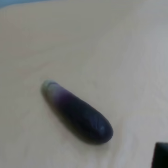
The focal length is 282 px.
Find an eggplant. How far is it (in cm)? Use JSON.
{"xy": [78, 111], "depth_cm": 42.2}
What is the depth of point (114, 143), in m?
0.414
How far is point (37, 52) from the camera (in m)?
0.546
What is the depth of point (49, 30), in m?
0.584
